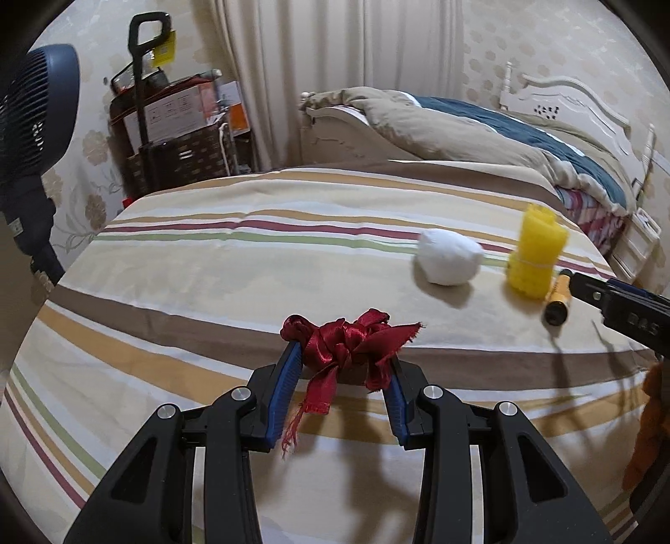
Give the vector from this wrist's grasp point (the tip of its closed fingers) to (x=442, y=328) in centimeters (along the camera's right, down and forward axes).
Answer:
(7.3, -0.3, 3.3)

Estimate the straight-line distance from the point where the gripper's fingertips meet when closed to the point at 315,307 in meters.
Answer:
0.05

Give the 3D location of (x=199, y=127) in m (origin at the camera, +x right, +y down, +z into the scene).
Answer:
(-0.512, -0.575, 0.730)

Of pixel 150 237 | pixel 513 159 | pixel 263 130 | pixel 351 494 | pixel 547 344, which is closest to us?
pixel 351 494

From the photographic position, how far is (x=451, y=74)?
1598mm

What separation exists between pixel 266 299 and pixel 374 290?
80mm

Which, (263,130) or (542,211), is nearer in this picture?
(542,211)

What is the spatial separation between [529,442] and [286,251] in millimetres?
214

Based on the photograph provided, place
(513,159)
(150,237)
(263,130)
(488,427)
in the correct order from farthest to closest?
(263,130) → (513,159) → (150,237) → (488,427)

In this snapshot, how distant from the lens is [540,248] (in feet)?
0.51

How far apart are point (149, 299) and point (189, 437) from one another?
0.571 feet

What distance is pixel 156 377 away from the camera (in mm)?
135

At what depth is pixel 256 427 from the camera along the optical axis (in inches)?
2.57

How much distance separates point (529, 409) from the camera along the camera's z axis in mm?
115

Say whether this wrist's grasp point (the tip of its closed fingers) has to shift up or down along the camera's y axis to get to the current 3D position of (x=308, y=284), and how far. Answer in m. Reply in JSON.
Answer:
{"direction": "up", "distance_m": 0.032}

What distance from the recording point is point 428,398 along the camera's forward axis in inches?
2.85

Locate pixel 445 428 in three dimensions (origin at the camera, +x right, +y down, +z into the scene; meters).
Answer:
(0.031, 0.041, 0.059)

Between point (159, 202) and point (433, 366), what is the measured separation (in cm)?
41.6

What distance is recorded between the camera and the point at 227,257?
219 mm

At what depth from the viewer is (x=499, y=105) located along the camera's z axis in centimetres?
171.4

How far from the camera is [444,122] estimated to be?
0.48 m

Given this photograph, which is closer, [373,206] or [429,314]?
[429,314]

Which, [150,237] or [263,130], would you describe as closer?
[150,237]

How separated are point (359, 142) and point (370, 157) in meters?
0.09

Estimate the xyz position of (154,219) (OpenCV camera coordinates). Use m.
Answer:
(-0.251, -0.085, 0.283)

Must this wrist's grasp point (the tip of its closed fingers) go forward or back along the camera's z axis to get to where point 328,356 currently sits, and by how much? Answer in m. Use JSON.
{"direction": "back", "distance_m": 0.018}

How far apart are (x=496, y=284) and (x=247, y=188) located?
312 mm
